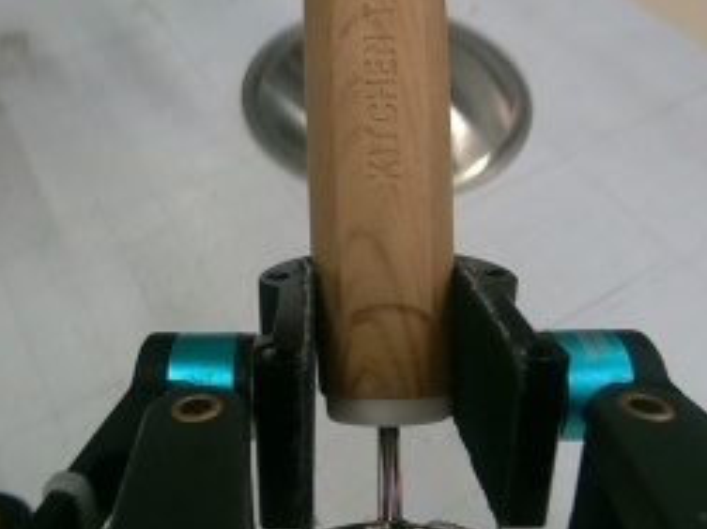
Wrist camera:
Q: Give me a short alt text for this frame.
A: A robot-style gripper clamps a wood-handled utensil above a pale surface with a shiny metal bowl on it.
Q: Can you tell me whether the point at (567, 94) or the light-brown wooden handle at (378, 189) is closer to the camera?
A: the light-brown wooden handle at (378, 189)
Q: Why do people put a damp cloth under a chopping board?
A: It stops the board from sliding around while you cut.
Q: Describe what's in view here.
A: A black two-jaw gripper with teal metallic parts is holding a wooden handle with lettering pressed into it, and a thin metal rod comes out of the handle's near end. Behind it, a round shiny metal bowl or dish sits on a pale, slightly scuffed surface.
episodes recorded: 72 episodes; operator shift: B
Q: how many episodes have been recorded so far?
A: 72 episodes have been recorded so far.
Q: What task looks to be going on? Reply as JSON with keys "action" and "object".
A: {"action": "holding", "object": "utensil with a wooden handle"}
